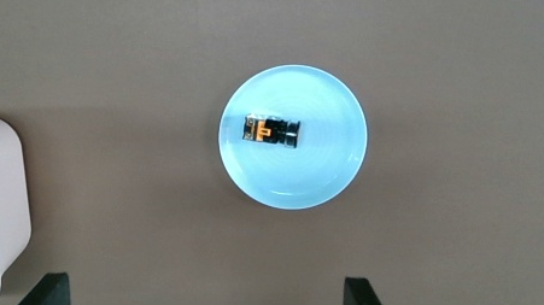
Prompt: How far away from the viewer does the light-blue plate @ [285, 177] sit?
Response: 0.610 meters.

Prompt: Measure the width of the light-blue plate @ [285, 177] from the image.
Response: 0.184 meters.

